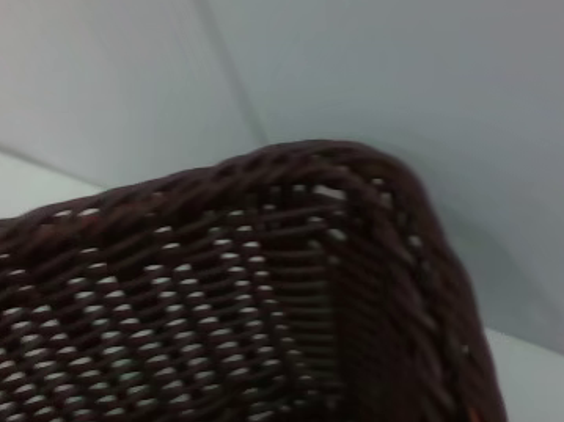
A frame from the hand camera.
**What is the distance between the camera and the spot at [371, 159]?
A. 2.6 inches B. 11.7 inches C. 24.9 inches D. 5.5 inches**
B.

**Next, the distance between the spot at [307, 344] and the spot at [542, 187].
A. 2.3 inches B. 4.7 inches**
B.

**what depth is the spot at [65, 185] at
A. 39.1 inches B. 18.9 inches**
B.

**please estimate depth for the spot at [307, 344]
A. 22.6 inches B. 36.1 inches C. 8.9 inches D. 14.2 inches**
D.

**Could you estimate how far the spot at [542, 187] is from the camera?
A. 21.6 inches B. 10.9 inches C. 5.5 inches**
B.

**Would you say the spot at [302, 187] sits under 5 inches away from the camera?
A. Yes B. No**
B.

